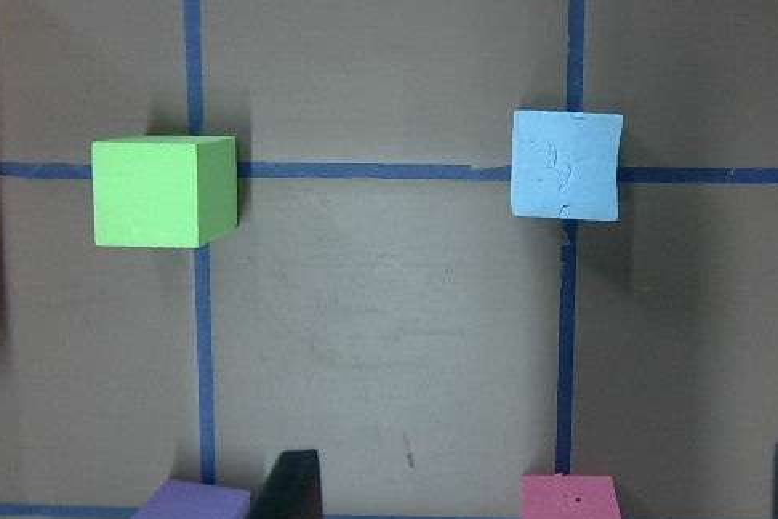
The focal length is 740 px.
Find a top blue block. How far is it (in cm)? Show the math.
Pixel: (564, 151)
Opposite edges: (563, 219), (568, 113)
Apparent size = sqrt((568 - 563)^2 + (219 - 113)^2) = 106 px
Real size ≈ 5.9 cm
Depth = focal length * real size / apparent size = 740 * 5.9 / 106 = 41.2 cm
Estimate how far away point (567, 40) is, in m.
0.46
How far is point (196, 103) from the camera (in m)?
0.47
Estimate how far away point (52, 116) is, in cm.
47.8
